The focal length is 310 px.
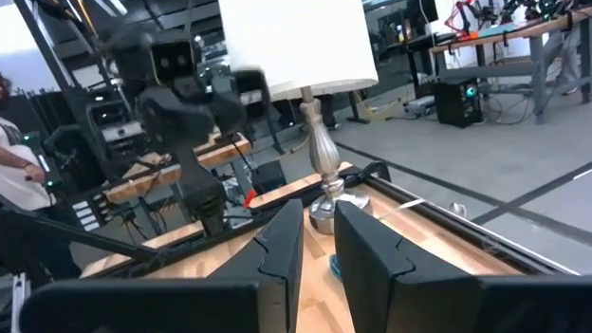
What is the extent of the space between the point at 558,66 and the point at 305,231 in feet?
11.871

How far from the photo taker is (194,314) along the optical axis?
36mm

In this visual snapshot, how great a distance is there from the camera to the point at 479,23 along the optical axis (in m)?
3.185

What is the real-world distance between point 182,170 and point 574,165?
8.359 feet

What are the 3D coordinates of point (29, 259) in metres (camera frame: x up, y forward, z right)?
(-0.181, 0.594, -0.517)

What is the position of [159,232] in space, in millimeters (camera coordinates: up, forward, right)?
(-366, 1698, -751)

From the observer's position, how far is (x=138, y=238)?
5.594 feet

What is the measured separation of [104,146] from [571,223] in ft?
6.898

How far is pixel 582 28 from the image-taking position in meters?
2.792

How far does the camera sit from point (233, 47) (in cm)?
47.3

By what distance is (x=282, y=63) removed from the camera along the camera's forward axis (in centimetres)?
45.2

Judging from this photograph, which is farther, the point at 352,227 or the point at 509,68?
the point at 509,68

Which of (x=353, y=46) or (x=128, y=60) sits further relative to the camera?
(x=353, y=46)

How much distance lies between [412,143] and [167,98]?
3.376 meters

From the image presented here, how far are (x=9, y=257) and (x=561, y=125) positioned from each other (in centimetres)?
358.9

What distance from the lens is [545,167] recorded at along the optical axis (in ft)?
7.060

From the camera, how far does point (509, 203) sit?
6.231ft

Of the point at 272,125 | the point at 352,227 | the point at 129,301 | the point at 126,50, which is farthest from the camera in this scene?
the point at 272,125

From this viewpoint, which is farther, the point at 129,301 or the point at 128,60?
the point at 128,60

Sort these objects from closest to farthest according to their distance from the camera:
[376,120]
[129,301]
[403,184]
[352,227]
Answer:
[129,301]
[352,227]
[403,184]
[376,120]

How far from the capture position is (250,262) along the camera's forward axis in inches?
2.53

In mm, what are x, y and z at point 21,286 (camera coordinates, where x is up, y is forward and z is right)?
(-228, 583, -523)

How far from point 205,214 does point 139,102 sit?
17.10 inches
